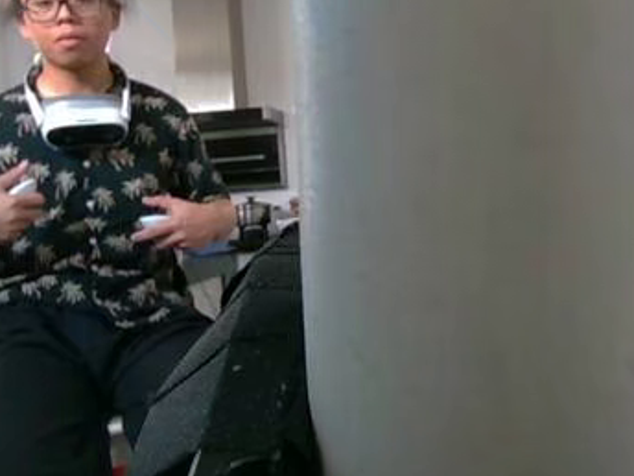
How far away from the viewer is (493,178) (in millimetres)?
53

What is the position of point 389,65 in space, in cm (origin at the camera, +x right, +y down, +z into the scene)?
(0.5, -1.3, 5.4)

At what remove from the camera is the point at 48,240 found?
1398 mm

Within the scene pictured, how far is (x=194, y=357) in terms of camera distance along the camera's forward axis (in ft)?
0.24

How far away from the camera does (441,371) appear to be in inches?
2.23

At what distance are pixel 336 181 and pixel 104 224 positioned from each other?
145.3 centimetres

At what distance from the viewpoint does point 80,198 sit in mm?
1434

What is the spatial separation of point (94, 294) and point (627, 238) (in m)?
1.42

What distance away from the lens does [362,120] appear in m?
0.06

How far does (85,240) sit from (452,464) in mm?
1444

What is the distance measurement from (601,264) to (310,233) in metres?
0.02

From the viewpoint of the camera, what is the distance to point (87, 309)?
4.577ft

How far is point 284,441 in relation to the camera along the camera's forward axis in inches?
2.42

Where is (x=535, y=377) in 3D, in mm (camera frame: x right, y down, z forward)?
(16, 10, 55)
